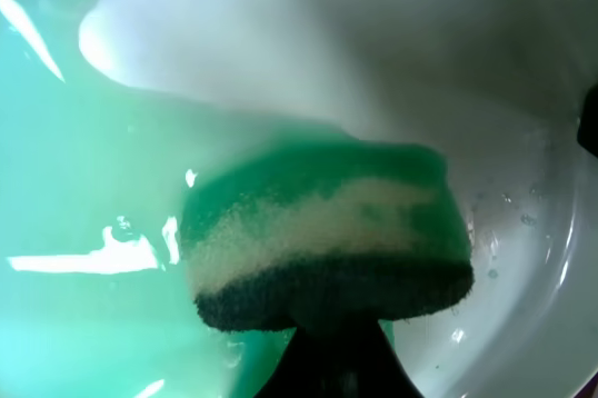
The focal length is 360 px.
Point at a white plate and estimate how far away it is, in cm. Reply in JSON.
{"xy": [460, 76], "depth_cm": 7.7}
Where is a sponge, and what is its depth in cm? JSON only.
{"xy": [325, 241], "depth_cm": 7.7}
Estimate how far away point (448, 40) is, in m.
0.072
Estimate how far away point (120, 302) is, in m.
0.081
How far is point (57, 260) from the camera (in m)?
0.074
